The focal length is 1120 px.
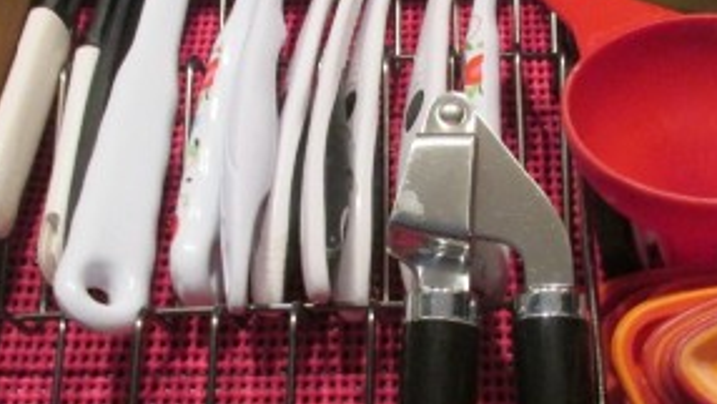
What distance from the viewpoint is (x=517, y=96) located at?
1.87 feet

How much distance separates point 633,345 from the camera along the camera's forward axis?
468 millimetres

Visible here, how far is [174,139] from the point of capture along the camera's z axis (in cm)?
59

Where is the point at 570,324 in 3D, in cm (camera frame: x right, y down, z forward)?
(8, 5, 43)

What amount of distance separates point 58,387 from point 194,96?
17 centimetres

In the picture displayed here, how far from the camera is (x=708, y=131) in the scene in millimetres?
510

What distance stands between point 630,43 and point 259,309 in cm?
21

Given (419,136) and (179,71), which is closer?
(419,136)

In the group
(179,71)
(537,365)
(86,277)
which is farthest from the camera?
(179,71)

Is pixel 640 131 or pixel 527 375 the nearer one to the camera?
pixel 527 375

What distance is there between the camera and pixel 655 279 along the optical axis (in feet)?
1.62

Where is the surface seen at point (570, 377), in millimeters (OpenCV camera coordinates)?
(80, 67, 420)

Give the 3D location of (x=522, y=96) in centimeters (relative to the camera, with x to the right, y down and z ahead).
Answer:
(9, -5, 58)

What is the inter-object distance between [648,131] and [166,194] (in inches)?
9.4

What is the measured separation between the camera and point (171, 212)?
57 cm

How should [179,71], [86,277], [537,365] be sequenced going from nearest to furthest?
[537,365] → [86,277] → [179,71]

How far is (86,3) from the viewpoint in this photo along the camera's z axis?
25.4 inches

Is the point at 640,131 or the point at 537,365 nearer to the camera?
the point at 537,365

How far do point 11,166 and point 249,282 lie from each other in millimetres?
135

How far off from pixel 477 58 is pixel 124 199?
18cm

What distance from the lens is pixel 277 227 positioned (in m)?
0.49

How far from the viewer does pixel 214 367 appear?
0.50 metres

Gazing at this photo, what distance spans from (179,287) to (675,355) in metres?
0.21
